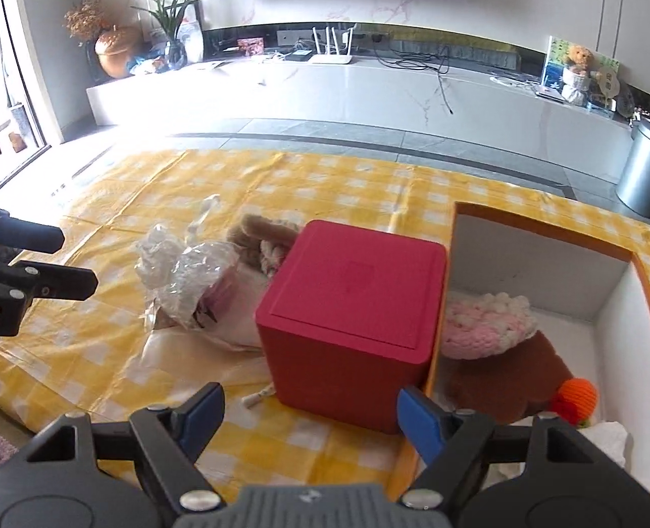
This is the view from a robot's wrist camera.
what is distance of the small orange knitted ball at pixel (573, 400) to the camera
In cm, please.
Roughly 24.9 centimetres.
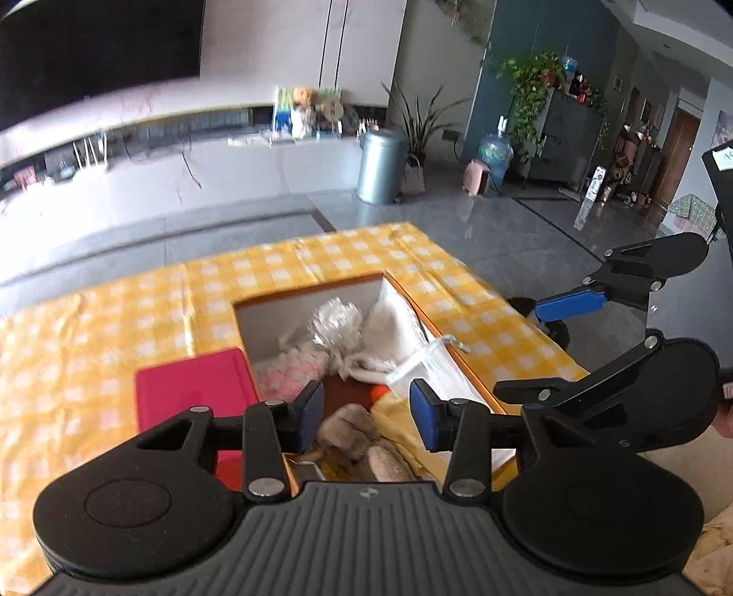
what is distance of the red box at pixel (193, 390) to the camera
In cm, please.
Roughly 27.3 centimetres.
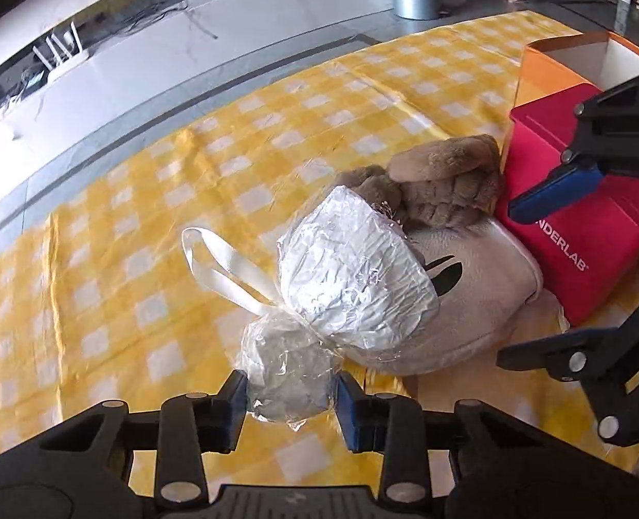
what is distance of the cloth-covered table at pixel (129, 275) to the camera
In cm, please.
Roughly 32.5 centimetres.
